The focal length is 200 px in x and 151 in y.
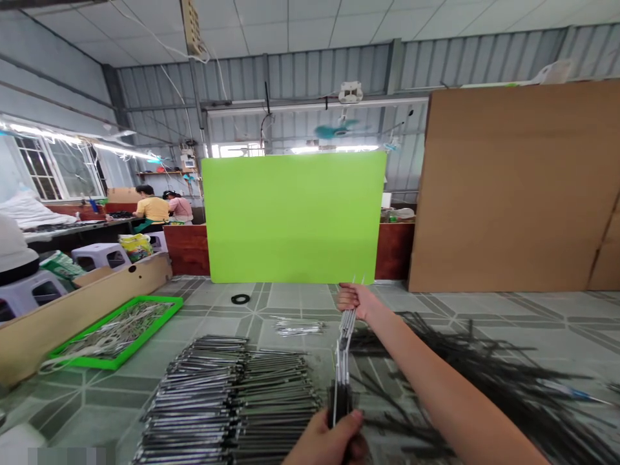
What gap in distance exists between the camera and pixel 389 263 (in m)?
0.846

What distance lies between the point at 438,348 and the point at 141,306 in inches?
30.85

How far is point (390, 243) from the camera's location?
803mm

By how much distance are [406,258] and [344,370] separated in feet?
2.138

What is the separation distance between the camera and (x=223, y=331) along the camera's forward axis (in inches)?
19.01

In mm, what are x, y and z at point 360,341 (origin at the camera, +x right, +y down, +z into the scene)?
(112, 335, 494)

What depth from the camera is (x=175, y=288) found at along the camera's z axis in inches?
27.00

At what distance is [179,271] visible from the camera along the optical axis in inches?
30.60

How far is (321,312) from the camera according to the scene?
1.994 ft

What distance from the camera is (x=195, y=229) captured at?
0.702 m

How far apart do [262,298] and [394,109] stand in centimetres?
474.9

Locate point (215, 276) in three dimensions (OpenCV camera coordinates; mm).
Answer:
(-369, 228, 736)

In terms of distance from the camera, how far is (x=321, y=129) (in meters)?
1.247

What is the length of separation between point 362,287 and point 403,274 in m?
0.522

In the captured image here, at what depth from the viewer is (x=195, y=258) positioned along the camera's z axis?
29.50 inches

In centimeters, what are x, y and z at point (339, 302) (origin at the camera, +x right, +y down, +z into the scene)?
(5.6, 18.9, 42.9)

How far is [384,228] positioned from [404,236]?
0.104 meters
